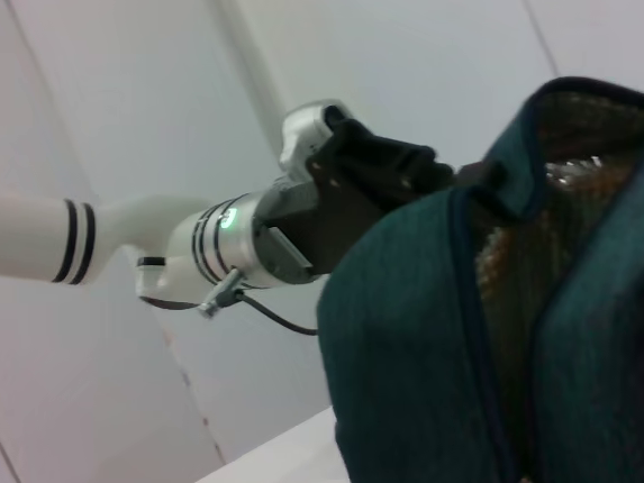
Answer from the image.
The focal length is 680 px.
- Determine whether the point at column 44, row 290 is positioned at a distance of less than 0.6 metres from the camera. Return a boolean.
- false
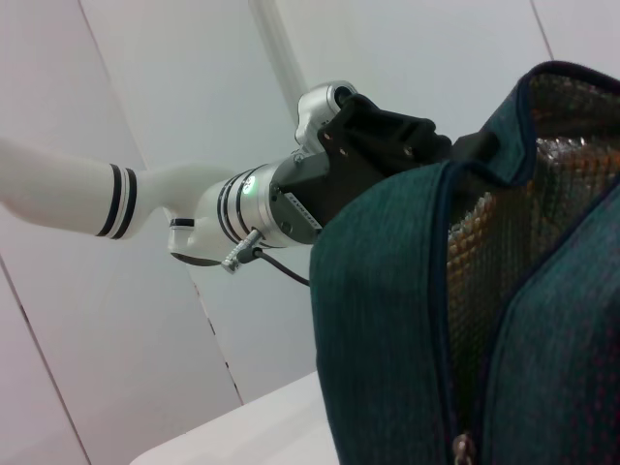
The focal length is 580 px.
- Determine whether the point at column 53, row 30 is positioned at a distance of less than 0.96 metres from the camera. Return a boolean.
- false
